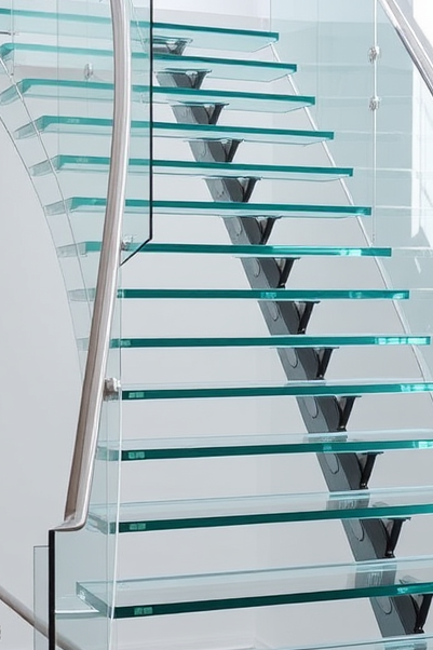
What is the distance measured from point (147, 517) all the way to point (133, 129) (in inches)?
43.2

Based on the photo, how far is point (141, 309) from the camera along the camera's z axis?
324 inches

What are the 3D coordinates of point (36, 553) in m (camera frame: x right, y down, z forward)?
(-0.36, 0.46, 2.99)

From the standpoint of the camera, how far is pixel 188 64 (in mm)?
6186

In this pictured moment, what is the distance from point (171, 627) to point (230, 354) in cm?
163

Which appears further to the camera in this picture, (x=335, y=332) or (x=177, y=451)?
(x=335, y=332)

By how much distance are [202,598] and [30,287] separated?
15.1 feet

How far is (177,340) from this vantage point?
4.58 meters

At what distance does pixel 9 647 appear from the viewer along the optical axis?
8.20 metres

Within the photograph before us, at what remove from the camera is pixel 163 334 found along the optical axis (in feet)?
27.5

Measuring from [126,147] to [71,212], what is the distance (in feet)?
2.32

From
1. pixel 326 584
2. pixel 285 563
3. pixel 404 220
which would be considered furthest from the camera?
pixel 285 563

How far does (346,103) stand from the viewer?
5.87 metres

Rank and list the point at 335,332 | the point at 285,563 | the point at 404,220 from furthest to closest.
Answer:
1. the point at 285,563
2. the point at 335,332
3. the point at 404,220

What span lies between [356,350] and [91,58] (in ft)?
7.64

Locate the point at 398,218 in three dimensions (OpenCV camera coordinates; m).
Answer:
(0.67, -0.39, 5.38)

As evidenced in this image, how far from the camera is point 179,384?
28.1 ft

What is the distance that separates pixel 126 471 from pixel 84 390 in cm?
510

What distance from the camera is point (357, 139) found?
576cm

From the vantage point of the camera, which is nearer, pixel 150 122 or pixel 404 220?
pixel 150 122

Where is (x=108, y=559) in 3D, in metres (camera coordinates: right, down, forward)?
(-0.26, 0.56, 3.54)

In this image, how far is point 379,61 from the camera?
555cm

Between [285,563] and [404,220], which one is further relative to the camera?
[285,563]
